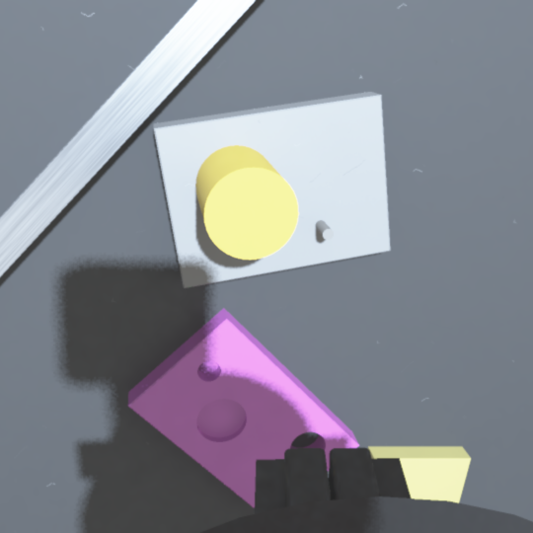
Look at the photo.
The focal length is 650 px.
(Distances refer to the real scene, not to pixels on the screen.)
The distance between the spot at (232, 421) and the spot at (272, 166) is 11.3 cm.
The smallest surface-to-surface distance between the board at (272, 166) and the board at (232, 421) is 1.6 cm.
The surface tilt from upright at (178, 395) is 90 degrees.
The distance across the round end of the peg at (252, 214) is 2.9 cm.
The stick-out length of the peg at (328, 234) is 1.1 cm.
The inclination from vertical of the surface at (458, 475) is 90 degrees.
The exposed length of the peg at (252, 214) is 3.9 cm.
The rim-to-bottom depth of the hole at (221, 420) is 0.3 cm.
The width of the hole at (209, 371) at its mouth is 0.9 cm.
